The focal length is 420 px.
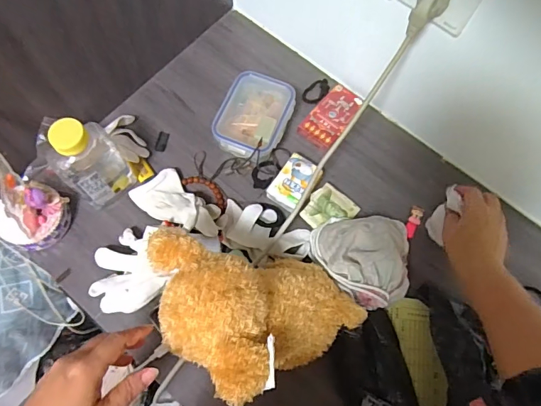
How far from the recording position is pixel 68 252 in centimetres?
58.7

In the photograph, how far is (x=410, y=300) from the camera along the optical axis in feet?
1.858

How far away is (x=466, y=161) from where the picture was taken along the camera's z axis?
64.2 centimetres

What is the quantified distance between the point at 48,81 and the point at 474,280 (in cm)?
55.7

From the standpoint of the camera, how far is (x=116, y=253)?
1.855 ft

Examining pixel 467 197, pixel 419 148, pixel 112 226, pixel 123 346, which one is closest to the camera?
pixel 123 346

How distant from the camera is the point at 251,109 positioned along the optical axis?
0.631m

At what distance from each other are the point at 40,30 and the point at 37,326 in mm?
694

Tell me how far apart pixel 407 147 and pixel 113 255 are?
0.469m

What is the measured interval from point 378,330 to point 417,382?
0.273 ft

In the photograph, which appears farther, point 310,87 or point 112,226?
point 310,87

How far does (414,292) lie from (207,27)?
0.548 meters

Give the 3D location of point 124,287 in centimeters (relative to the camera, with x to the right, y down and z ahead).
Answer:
(-19.1, 11.1, 55.1)

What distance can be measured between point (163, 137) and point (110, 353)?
375mm

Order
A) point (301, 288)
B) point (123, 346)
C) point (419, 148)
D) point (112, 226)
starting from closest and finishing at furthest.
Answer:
1. point (123, 346)
2. point (301, 288)
3. point (112, 226)
4. point (419, 148)

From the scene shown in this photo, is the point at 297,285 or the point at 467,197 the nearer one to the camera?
the point at 297,285

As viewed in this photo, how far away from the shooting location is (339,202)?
614 mm

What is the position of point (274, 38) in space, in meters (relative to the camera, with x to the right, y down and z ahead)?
(0.007, -0.289, 0.742)

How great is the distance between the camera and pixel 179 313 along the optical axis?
37.7 cm

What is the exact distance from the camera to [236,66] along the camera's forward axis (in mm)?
709

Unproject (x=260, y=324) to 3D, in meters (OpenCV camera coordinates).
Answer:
(-0.010, 0.116, 0.400)

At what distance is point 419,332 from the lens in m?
0.553

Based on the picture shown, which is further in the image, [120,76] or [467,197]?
[120,76]
